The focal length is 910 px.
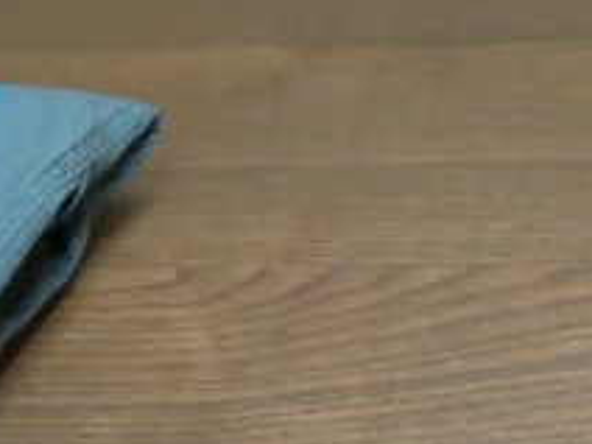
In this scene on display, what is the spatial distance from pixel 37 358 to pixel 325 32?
12.62 inches

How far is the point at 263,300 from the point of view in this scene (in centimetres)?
39.1

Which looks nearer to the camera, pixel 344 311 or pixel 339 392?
pixel 339 392

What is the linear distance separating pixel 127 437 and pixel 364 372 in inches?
3.52

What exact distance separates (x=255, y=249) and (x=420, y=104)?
0.534ft

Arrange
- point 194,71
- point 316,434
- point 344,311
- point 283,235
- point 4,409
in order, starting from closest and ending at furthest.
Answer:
point 316,434, point 4,409, point 344,311, point 283,235, point 194,71

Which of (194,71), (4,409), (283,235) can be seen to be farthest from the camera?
(194,71)

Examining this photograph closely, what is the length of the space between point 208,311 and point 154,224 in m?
0.073

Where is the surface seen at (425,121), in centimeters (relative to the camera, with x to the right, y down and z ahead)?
(7.5, -5.8, 51.3)

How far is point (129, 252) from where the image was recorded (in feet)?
1.403

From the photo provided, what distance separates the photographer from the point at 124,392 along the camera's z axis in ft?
1.153

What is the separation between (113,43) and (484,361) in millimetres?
382

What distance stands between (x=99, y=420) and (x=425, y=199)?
19.0cm

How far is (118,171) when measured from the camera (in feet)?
1.361

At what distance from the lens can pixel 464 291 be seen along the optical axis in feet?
1.267

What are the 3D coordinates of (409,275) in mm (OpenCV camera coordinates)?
(50, 23, 398)

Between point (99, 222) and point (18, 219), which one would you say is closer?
point (18, 219)

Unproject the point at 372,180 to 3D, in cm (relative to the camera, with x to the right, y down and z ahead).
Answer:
(4.0, -2.2, 46.5)

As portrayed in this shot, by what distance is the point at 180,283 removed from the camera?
405mm

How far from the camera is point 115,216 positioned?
45.3 centimetres

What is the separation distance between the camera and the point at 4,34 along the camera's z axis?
2.066ft

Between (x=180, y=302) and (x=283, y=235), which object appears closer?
(x=180, y=302)

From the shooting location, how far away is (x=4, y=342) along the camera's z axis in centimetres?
34.8
